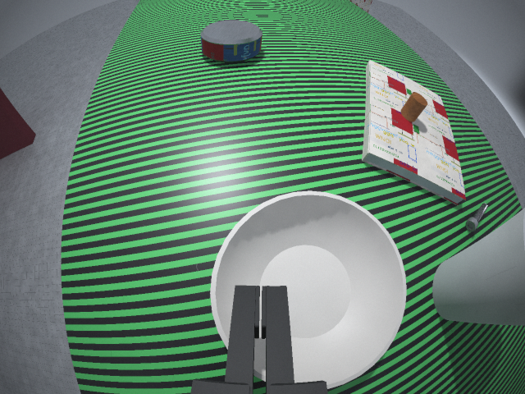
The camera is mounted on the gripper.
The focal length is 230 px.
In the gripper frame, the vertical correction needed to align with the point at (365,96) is 82 millimetres up.
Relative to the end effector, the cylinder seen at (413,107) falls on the right.
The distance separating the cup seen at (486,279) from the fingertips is 157 millimetres.
